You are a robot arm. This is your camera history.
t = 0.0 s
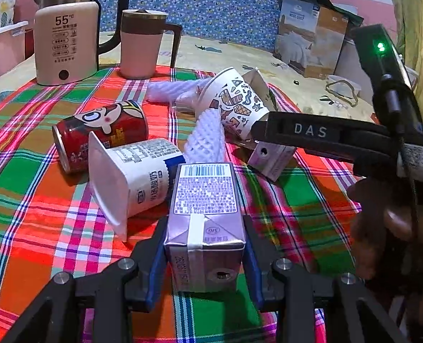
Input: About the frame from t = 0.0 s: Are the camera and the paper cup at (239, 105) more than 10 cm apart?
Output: yes
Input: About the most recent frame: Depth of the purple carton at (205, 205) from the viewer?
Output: 10.8 cm
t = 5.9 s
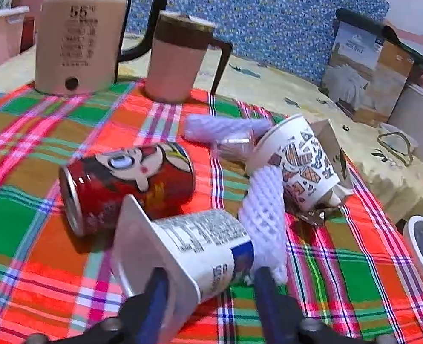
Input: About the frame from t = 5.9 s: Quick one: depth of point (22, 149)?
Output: 20.5 cm
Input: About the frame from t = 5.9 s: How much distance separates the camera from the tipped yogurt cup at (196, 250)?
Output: 11.5 cm
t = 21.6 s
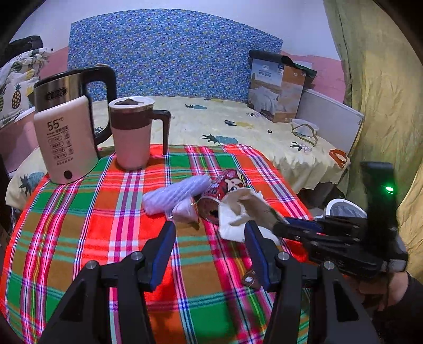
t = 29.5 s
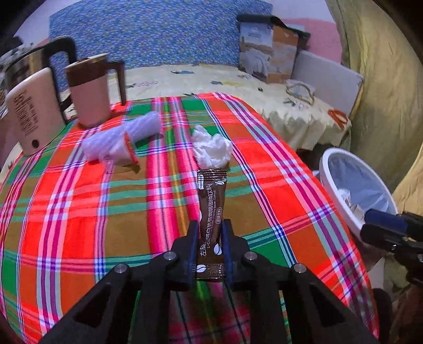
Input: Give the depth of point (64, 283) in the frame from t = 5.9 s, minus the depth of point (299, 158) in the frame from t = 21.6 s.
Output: -54.4 cm
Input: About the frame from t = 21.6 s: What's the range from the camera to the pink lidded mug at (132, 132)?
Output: 25.4 cm
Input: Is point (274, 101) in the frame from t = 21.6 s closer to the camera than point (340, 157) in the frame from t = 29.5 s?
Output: no
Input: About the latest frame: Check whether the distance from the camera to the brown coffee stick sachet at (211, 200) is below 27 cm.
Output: yes
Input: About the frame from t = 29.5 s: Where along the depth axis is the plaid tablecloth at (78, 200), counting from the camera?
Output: 13.3 cm
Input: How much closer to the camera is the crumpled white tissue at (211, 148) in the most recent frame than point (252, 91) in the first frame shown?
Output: 9.6 cm
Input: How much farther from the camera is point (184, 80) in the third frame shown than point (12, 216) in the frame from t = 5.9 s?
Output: 99.0 cm
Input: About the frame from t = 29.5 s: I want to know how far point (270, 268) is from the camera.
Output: 6.7 cm
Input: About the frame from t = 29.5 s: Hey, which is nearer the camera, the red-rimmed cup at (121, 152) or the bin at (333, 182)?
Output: the red-rimmed cup
